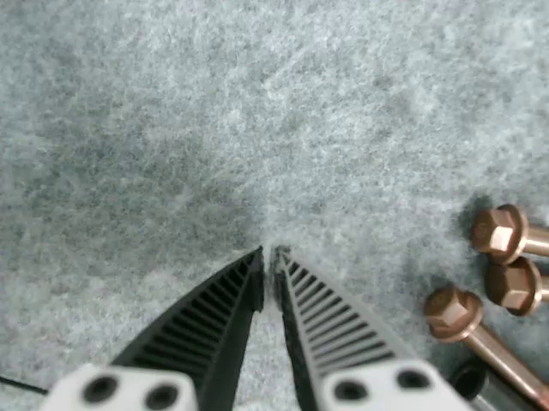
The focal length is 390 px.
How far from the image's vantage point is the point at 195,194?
142mm

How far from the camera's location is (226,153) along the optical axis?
14.1 centimetres

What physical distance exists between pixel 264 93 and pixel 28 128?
0.293 feet

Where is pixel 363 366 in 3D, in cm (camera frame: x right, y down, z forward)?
(1.7, 3.2, 7.6)

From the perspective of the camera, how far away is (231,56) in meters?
0.140

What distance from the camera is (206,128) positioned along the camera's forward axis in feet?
0.464

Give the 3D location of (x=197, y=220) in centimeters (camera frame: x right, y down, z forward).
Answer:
(-2.8, 0.5, 14.3)

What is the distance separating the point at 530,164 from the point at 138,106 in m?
0.142

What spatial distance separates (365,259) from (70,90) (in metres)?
0.125

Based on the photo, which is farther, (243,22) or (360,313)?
(243,22)

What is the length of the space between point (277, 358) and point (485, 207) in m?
0.093

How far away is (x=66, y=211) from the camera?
0.146 m

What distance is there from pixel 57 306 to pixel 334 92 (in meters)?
0.132

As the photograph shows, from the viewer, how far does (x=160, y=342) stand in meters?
0.089

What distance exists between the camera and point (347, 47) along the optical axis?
13.8 centimetres

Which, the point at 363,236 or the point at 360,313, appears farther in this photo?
the point at 363,236

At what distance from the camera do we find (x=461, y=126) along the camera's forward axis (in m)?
0.136

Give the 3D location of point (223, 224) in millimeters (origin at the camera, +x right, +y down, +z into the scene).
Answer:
(-19, 7, 142)

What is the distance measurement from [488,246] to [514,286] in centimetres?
1.5

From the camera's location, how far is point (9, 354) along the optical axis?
152mm

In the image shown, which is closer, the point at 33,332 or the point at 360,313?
the point at 360,313
